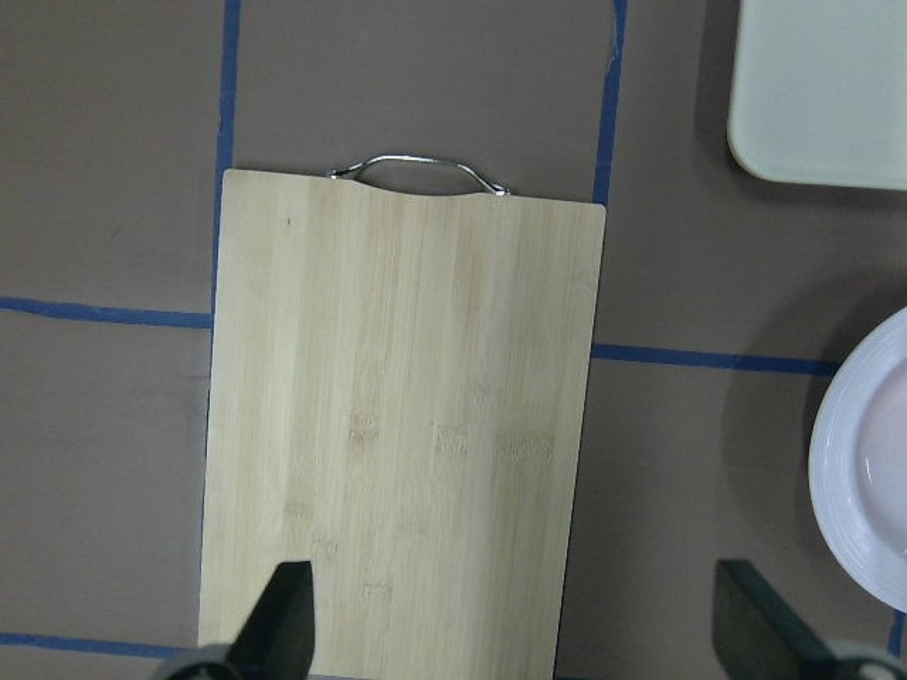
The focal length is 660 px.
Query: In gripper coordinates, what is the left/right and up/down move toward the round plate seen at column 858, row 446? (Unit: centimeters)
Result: 24.1cm to the right and 3.8cm down
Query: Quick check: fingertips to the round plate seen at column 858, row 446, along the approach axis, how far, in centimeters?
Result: about 25.6cm
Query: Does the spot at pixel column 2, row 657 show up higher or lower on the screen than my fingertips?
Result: lower
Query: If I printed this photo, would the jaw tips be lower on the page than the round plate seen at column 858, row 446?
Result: yes
